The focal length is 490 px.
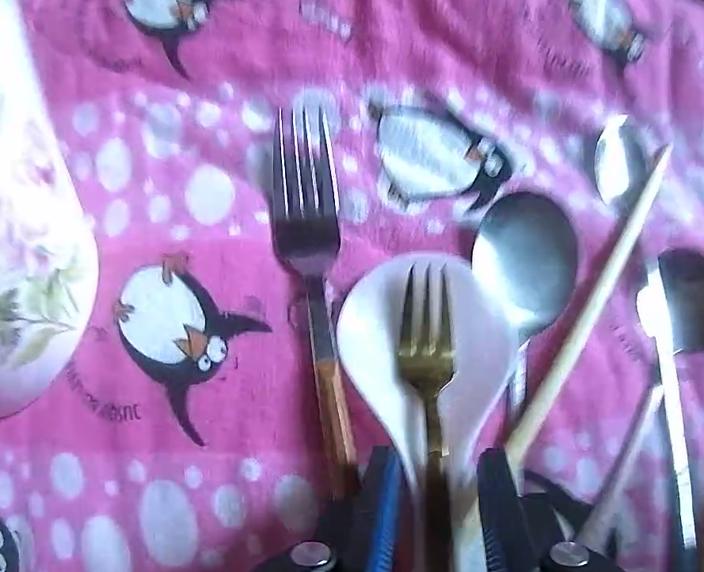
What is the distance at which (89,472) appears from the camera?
4.98 inches

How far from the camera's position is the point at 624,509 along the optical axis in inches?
4.82

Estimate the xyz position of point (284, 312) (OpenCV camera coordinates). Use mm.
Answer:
(-21, 8, 151)

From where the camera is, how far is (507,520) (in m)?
0.082

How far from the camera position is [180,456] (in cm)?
13.0

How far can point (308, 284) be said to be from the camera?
0.156 m

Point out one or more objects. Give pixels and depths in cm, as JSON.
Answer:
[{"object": "pink penguin cloth", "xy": [45, 505], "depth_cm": 12.0}, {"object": "wooden handle", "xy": [334, 416], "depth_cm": 13.3}, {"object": "white ladle spoon", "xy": [379, 337], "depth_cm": 14.7}, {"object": "gold fork", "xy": [428, 337], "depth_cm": 14.5}]

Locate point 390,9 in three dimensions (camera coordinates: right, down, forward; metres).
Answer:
(0.011, -0.114, 0.178)

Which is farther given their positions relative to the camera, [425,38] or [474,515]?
[425,38]

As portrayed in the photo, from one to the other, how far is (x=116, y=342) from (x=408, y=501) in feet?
0.341

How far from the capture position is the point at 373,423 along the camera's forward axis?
0.136 metres

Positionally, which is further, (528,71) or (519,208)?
(528,71)

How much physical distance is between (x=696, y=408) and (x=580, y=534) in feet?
0.217

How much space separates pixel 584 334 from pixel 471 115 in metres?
0.098

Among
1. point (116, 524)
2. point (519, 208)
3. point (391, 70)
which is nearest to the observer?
point (116, 524)

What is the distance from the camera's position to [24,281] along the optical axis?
110mm

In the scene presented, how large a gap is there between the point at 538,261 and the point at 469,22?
0.346ft

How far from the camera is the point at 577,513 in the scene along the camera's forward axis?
0.402ft
